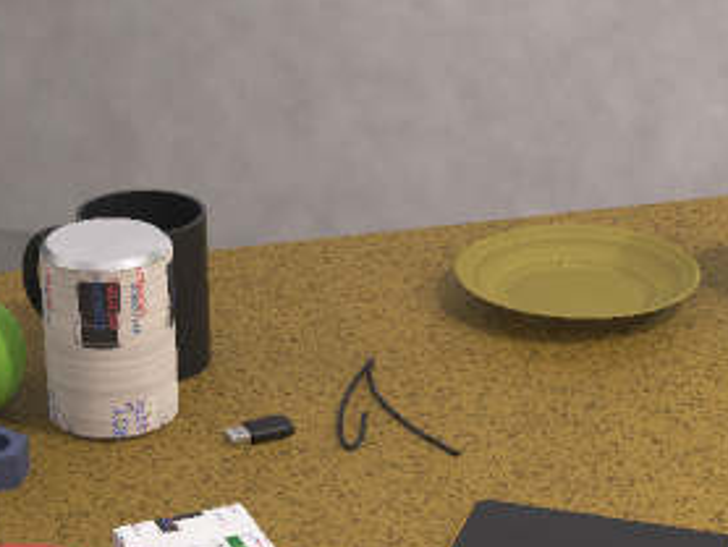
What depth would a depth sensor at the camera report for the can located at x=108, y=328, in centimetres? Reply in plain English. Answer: Maybe 126 centimeters.
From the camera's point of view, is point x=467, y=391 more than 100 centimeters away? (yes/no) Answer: yes
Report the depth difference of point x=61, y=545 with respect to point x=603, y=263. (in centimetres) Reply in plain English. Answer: Close to -33 centimeters.
